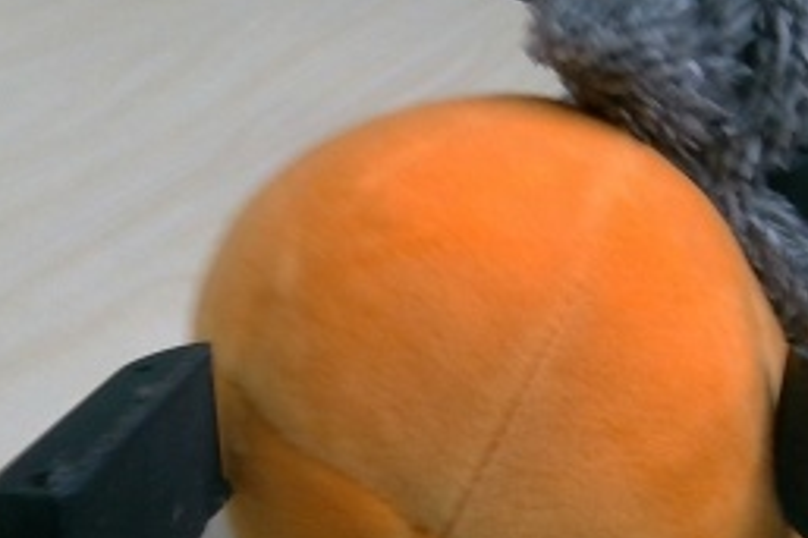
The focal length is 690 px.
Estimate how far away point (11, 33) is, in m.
0.31
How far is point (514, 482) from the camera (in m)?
0.09
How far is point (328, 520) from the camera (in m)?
0.09
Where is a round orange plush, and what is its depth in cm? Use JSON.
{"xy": [485, 322], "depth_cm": 9.0}
